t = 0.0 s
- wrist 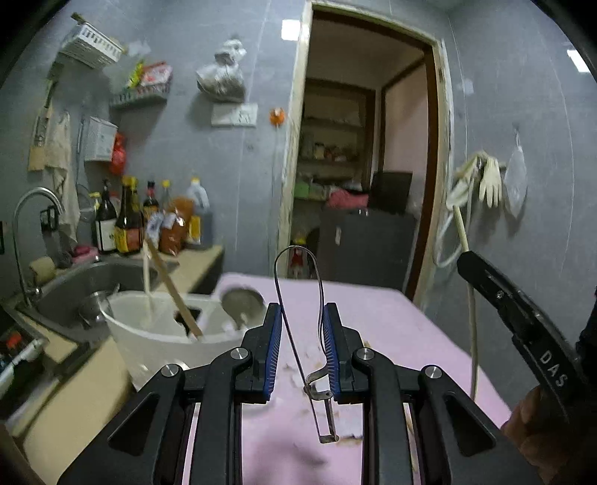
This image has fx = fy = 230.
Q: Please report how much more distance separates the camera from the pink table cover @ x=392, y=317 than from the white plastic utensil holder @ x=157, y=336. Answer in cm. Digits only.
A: 29.4
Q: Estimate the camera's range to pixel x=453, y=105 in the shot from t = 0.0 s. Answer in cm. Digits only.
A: 76.1
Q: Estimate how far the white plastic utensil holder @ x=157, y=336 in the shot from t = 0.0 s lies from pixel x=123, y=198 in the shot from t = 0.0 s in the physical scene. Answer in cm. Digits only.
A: 67.5
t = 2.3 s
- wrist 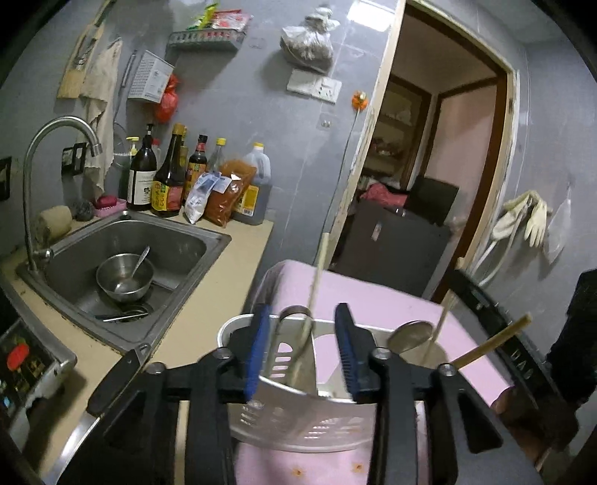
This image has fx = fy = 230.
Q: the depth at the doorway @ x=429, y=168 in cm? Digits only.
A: 165.5
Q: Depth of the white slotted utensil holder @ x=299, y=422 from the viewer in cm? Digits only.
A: 13.1
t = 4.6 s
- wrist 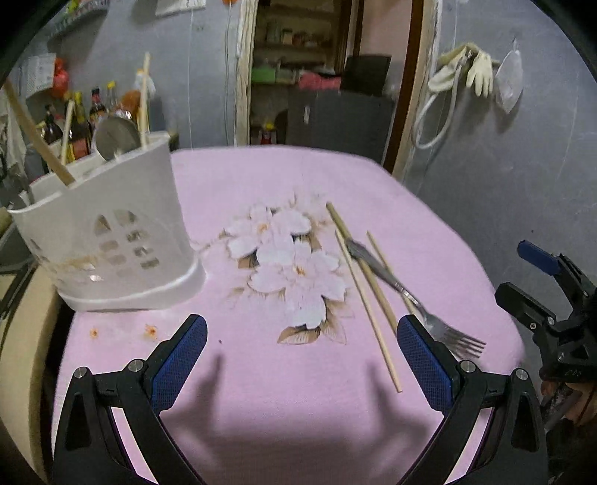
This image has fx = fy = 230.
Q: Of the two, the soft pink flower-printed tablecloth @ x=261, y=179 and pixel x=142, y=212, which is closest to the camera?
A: pixel x=142, y=212
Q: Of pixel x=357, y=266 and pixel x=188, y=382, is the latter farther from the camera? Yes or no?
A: no
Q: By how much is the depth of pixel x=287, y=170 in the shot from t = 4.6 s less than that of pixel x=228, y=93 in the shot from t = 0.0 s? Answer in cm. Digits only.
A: 26.8
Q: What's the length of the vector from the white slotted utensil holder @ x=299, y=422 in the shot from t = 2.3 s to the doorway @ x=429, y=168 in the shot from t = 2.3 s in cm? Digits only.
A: 206.9
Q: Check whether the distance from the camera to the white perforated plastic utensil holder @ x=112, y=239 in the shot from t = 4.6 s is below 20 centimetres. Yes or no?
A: yes
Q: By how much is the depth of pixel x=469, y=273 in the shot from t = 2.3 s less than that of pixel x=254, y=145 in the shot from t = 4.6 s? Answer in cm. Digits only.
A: 83.7
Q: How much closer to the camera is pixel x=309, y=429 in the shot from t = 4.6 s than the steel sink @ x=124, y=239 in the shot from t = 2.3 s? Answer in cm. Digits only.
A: 38.7
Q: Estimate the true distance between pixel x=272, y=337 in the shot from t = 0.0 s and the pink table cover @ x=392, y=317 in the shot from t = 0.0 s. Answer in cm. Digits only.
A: 43.0
